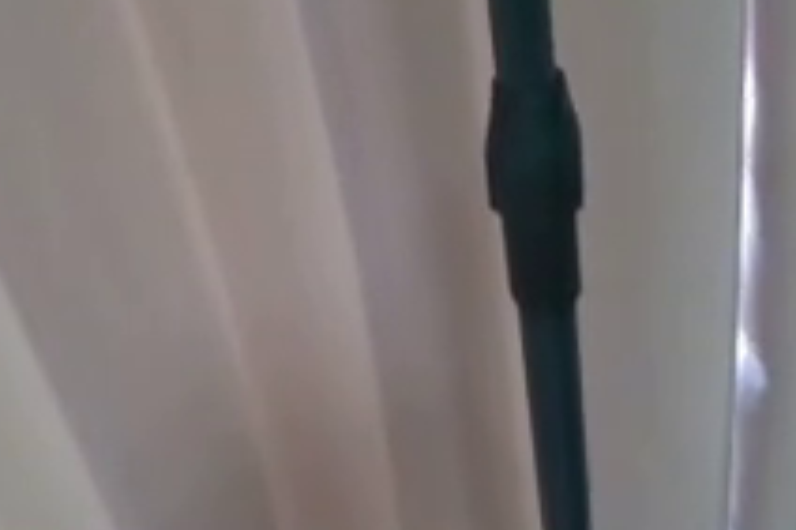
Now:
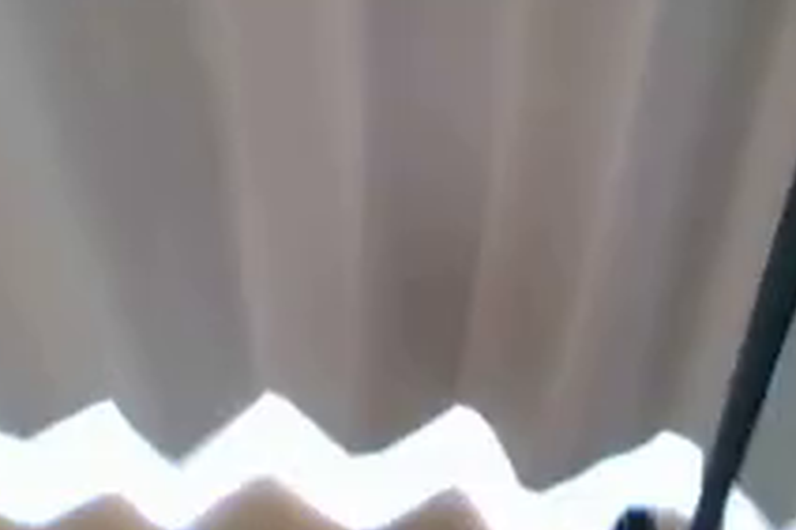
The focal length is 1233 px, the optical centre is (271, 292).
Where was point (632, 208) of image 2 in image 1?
[419, 528]
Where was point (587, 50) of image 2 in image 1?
[320, 402]
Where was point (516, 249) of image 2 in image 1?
out of view
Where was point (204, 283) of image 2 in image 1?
out of view
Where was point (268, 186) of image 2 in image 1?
out of view
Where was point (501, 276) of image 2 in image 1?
out of view
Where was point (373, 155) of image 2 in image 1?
out of view
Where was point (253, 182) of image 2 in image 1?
out of view
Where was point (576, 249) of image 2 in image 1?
out of view
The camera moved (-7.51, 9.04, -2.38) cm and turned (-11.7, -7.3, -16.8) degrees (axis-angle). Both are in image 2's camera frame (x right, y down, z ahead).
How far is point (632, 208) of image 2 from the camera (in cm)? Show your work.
Match in image 1: (419, 528)
Lens distortion: small
Without the rotation = (419, 528) rotated by (11.7, 7.3, 16.8) degrees = (536, 334)
Shift in y = 334 - 208 = 126 px
Pixels from centre = 334 - 292 = 42 px
Depth = (focal length · move down - pixels from centre · move ahead) / shift = (1233 · 9.04 - 42 · (-2.38)) / 126 = (11146.32 - (-99.96)) / 126 = 11246.28 / 126 = 89.3 cm
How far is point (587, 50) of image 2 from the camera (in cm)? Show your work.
Match in image 1: (320, 402)
Lens distortion: small
Without the rotation = (320, 402) rotated by (11.7, 7.3, 16.8) degrees = (480, 185)
Shift in y = 185 - 50 = 135 px
Pixels from centre = 185 - 292 = -107 px
Depth = (focal length · move down - pixels from centre · move ahead) / shift = (1233 · 9.04 - (-107) · (-2.38)) / 135 = (11146.32 - 254.66) / 135 = 10891.66 / 135 = 80.7 cm
